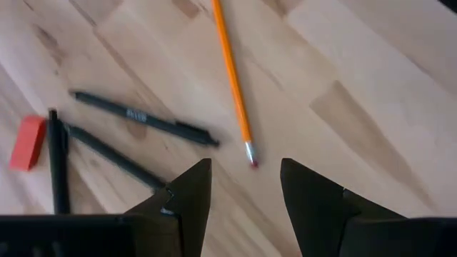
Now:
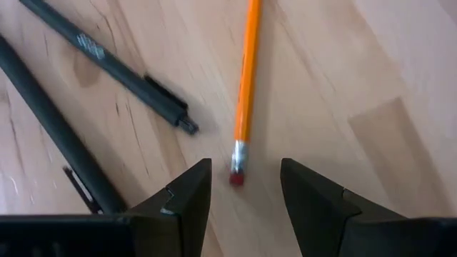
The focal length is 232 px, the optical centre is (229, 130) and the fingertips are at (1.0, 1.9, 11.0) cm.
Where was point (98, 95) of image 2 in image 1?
[151, 143]
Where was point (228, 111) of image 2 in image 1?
[234, 125]
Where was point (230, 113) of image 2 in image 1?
[236, 126]
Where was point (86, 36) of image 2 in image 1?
[131, 109]
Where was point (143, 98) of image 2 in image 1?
[180, 135]
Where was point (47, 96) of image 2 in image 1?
[121, 155]
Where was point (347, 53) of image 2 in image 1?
[295, 61]
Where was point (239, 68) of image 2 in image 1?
[232, 97]
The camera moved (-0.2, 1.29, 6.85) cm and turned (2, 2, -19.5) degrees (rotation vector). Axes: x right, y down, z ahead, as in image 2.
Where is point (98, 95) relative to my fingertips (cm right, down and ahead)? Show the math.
In image 1: (151, 143)
Lens distortion: small
With the camera's turn undone = (151, 143) rotated by (-2, -2, 19.5) degrees = (141, 123)
Shift in x = 141 - 98 = 43 px
Pixels from centre = 141 - 229 = -88 px
Depth = (focal length * move right - pixels from centre * move ahead) / shift = (232 * (-0.2) - (-88) * 6.85) / 43 = (-46.4 - (-602.8)) / 43 = 556.4 / 43 = 12.9 cm
Right of the camera: about -7.4 cm
Down from the camera: about -2.0 cm
From the fingertips = (right, down, depth) - fingertips = (-7.4, -2.0, 12.9) - (1.0, 1.9, 11.0) = (-8.4, -3.9, 1.9) cm
Between the fingers? no
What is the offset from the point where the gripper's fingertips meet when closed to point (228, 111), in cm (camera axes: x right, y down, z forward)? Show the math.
In image 1: (234, 125)
Lens distortion: small
With the camera's turn undone = (234, 125) rotated by (-2, -2, 19.5) degrees = (226, 134)
Shift in y = 134 - 111 = 23 px
Pixels from centre = 134 - 130 = 4 px
Depth = (focal length * move down - pixels from centre * move ahead) / shift = (232 * 1.29 - 4 * 6.85) / 23 = (299.28 - 27.4) / 23 = 271.88 / 23 = 11.8 cm
Right of the camera = (x - centre x) * depth / focal length = (228 - 229) * 11.8 / 232 = -0.1 cm
Down from the camera = (y - centre y) * depth / focal length = (111 - 130) * 11.8 / 232 = -1.0 cm
From the fingertips = (right, down, depth) - fingertips = (-0.1, -1.0, 11.8) - (1.0, 1.9, 11.0) = (-1.1, -2.9, 0.8) cm
Between the fingers? no
